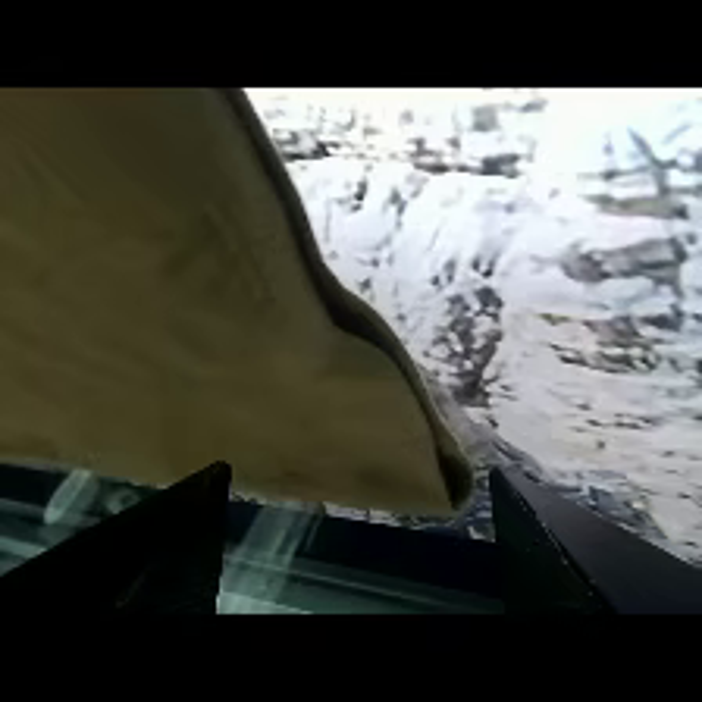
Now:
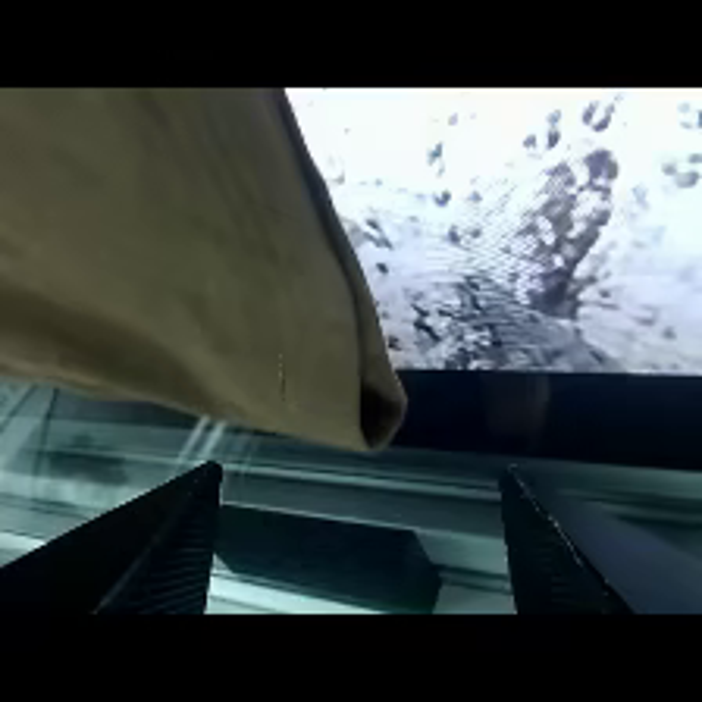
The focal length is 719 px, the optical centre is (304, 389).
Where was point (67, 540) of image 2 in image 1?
on the gripper
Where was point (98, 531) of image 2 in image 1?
on the gripper
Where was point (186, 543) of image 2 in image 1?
on the gripper
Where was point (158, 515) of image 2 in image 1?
on the gripper
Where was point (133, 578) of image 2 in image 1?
on the gripper
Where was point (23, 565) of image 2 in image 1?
on the gripper
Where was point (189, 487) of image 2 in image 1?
on the gripper
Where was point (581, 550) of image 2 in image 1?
on the gripper
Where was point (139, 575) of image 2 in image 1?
on the gripper
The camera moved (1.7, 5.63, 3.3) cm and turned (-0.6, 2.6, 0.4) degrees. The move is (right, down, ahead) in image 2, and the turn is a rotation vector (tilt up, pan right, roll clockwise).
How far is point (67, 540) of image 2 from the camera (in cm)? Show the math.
Same point in image 1: it moves with the camera, so can't triangulate
Estimated depth ≈ 12.8 cm
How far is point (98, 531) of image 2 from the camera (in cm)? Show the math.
Same point in image 1: it moves with the camera, so can't triangulate
Estimated depth ≈ 13.3 cm
